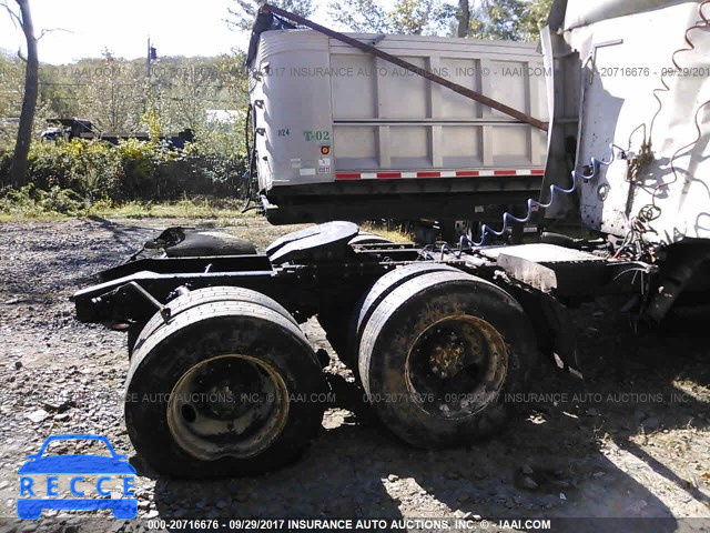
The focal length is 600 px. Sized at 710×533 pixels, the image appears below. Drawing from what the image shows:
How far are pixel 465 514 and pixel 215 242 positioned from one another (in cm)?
317

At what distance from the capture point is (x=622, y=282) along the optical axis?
414cm

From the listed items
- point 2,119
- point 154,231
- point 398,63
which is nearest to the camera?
point 398,63

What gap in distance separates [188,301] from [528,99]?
281 inches

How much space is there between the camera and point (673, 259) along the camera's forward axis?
14.0 feet

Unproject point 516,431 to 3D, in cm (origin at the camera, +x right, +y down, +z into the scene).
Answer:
(102, 105, 383)

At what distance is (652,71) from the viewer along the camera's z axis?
4391 mm

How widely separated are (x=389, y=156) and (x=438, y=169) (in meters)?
0.76

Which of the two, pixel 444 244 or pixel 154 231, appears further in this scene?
pixel 154 231

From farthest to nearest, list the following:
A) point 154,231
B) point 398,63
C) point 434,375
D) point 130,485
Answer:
point 154,231, point 398,63, point 434,375, point 130,485

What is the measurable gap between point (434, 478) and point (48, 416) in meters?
2.48

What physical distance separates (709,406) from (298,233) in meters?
3.26

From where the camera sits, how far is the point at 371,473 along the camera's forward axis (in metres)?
3.32

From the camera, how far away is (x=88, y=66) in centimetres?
7019

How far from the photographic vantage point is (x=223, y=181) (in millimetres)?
22094

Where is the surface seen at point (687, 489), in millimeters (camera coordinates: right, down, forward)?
(1761, 1179, 3201)

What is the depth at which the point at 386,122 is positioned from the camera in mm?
8281

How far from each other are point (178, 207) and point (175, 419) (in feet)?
56.9

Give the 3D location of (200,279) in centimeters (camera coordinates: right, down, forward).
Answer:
(-101, 8, 392)

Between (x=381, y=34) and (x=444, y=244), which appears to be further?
(x=381, y=34)

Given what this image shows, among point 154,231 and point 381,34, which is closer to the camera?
point 381,34

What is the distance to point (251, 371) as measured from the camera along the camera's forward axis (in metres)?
3.38

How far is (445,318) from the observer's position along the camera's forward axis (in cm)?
348
